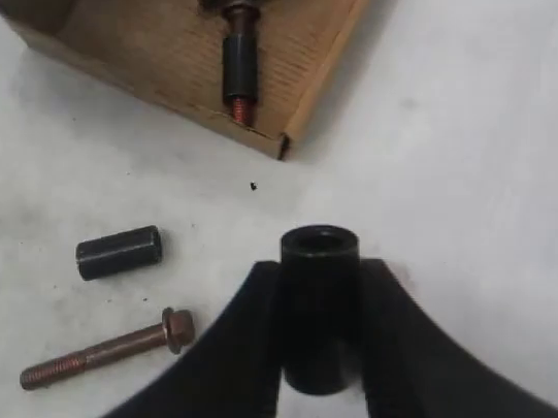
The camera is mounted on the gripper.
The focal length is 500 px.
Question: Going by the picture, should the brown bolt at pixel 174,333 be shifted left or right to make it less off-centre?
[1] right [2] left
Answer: 1

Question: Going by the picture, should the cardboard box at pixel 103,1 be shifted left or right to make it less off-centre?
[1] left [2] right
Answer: 2

